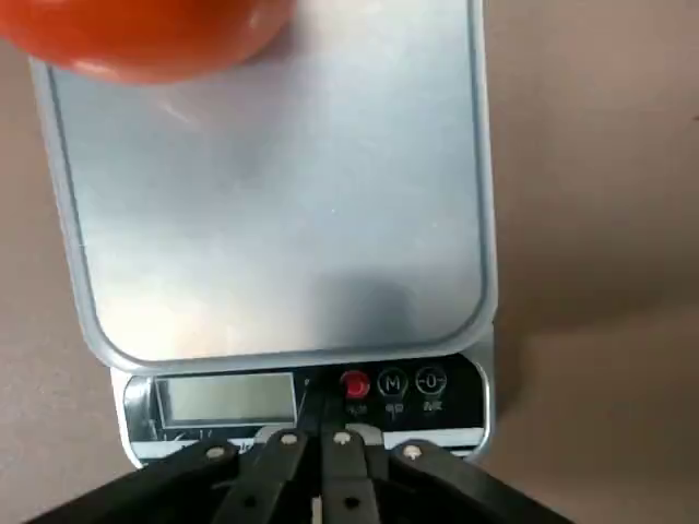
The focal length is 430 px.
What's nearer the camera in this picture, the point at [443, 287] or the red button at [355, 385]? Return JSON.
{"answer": "point at [443, 287]"}

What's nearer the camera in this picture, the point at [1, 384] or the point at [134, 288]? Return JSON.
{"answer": "point at [134, 288]"}

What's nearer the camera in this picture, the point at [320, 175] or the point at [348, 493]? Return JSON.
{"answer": "point at [348, 493]"}

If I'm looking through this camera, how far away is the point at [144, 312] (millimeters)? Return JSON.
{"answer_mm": 145}

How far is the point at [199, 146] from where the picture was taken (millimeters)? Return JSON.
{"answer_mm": 136}

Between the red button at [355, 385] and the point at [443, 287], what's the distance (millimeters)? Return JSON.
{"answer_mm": 52}

